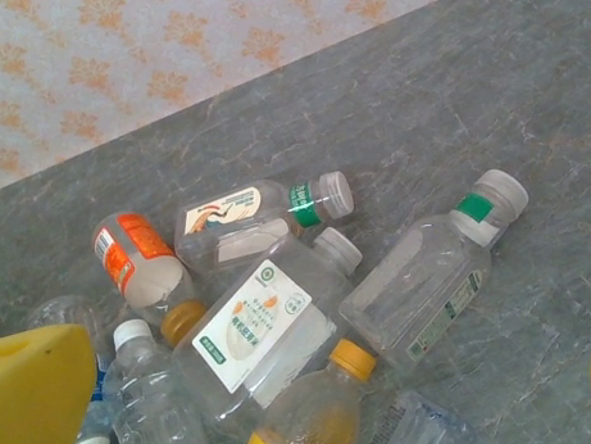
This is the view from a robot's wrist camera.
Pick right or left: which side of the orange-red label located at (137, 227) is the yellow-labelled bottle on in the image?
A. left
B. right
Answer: B
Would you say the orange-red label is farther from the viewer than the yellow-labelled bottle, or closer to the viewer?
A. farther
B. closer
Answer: A
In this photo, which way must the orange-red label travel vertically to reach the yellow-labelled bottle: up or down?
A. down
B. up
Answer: A
